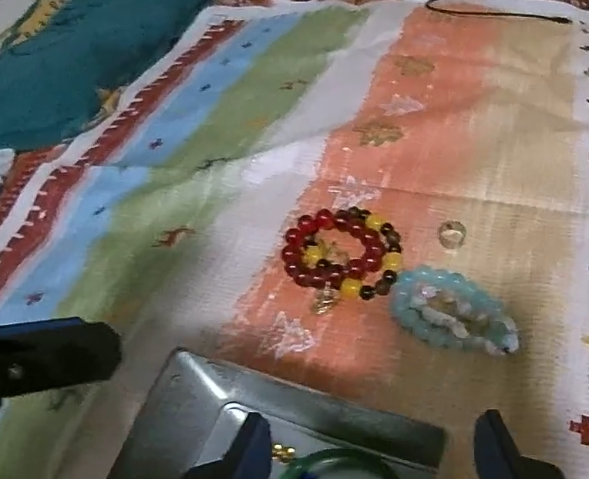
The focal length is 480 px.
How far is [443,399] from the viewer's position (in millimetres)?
238

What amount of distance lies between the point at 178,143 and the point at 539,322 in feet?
1.363

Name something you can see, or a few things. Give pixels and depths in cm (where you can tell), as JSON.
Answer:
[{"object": "small ring", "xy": [450, 233]}, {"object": "pale blue bead bracelet", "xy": [448, 308]}, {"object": "teal cushion", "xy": [89, 31], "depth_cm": 70.8}]

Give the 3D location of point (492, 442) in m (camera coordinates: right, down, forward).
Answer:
(0.043, 0.044, 0.090)

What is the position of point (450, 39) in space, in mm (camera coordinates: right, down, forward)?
(174, -244, 510)

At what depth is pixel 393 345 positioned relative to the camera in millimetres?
270

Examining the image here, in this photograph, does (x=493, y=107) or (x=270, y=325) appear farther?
(x=493, y=107)

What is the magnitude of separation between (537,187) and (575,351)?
0.142 m

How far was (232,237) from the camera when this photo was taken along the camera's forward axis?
14.85 inches

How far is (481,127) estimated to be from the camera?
0.384 m

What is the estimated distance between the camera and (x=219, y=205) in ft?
1.345

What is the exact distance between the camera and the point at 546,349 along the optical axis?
0.235 meters

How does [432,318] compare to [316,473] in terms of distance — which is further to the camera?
[432,318]

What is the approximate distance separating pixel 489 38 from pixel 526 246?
332mm

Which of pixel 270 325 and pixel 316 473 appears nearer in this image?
pixel 316 473

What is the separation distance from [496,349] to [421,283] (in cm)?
6.7

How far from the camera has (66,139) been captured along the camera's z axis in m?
0.619

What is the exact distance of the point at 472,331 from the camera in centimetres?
26.0
